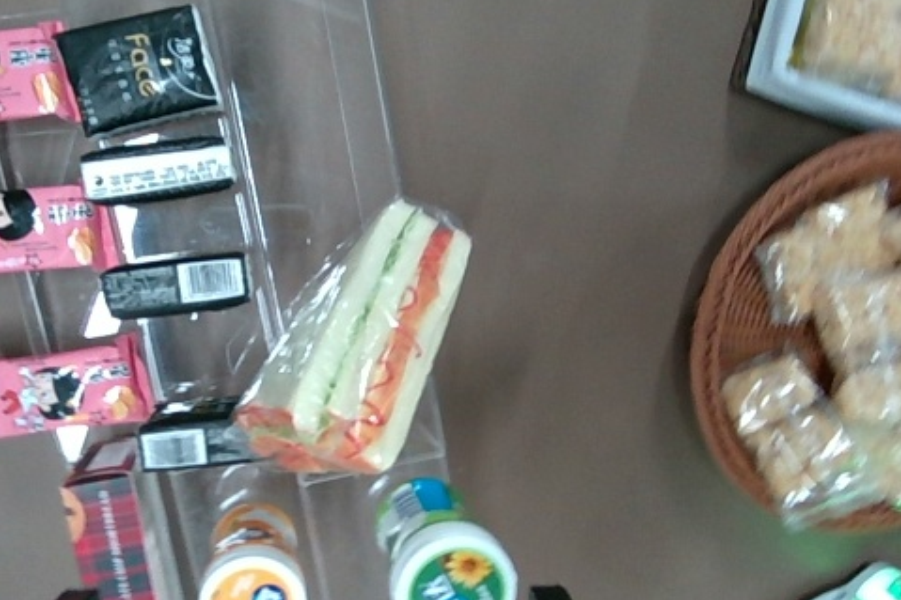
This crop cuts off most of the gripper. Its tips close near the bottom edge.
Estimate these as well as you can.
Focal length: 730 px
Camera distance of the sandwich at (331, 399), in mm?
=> 276
